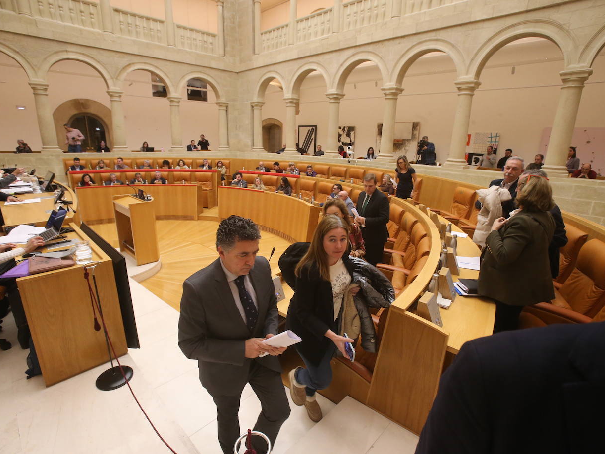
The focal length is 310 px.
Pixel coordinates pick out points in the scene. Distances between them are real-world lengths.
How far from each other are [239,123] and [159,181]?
7046 mm

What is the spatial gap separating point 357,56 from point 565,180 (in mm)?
6932

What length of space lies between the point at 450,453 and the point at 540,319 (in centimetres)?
234

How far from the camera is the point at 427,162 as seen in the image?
978 cm

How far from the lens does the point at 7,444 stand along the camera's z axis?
1.88 metres

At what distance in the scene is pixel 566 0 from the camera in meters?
6.28

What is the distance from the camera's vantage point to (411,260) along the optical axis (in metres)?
3.40

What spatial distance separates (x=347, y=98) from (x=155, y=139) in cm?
972

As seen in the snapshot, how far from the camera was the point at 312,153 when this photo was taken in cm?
1660

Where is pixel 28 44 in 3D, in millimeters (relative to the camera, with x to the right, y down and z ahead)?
(-8727, -5804, 10167)

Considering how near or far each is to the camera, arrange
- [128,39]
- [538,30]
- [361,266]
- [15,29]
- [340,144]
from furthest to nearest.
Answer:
[340,144]
[128,39]
[15,29]
[538,30]
[361,266]

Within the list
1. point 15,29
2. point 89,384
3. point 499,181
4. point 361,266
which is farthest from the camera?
point 15,29

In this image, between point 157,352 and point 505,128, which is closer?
point 157,352

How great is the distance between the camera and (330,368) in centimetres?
203

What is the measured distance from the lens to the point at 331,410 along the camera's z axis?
218 centimetres

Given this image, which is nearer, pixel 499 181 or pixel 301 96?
pixel 499 181

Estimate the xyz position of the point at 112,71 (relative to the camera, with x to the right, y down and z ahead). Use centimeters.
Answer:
(-698, -572, 1164)

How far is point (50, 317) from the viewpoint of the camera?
7.51ft

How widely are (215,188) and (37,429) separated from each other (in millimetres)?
8022

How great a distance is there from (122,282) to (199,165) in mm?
11109

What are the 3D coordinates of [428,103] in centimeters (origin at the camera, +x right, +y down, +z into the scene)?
(498, -484, 1215)

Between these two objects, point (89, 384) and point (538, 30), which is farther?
point (538, 30)

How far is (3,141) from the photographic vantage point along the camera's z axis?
12520 millimetres
